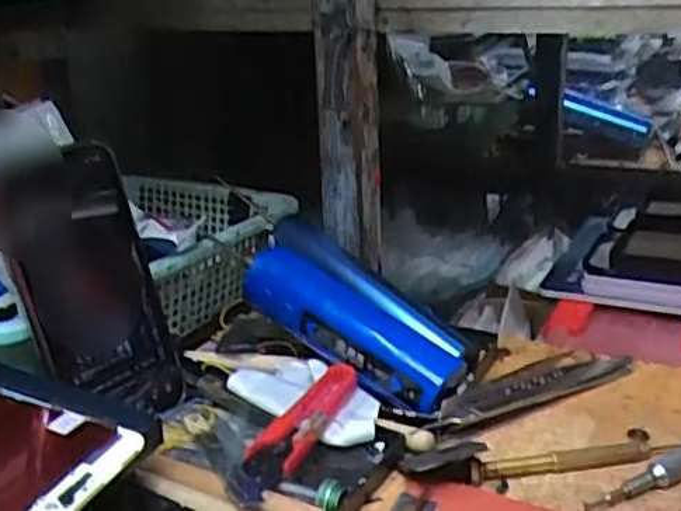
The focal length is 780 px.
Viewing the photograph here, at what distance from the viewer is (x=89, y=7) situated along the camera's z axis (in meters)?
0.548

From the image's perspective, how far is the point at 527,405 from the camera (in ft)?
1.370

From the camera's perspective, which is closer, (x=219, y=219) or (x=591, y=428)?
(x=591, y=428)

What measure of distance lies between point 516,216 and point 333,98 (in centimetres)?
65.3

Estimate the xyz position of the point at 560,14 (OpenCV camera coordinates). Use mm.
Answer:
(117, -128, 417)

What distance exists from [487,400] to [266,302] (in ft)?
0.433

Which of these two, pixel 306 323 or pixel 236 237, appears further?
pixel 236 237

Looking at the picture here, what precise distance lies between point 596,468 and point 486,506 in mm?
64

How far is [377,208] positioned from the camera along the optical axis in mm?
505

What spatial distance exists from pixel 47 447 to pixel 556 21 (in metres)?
0.329

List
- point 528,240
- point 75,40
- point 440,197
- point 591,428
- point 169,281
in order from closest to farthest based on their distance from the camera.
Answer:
point 591,428
point 169,281
point 75,40
point 528,240
point 440,197

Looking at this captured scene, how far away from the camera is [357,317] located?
0.425 metres

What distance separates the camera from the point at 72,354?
38.4cm

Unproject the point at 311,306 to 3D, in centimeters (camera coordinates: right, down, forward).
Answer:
(-1.6, 2.8, 42.7)

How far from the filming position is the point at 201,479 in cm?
35.3

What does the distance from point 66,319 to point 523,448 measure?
0.775 feet

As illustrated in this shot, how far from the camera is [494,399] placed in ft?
1.359

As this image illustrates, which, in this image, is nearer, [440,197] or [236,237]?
[236,237]

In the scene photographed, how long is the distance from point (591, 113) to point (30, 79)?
628mm

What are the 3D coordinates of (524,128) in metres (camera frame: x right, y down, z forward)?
(0.225, -0.155, 0.960)

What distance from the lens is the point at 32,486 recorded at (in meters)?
0.310

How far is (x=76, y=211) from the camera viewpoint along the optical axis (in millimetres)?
384

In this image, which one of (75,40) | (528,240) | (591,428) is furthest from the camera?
(528,240)
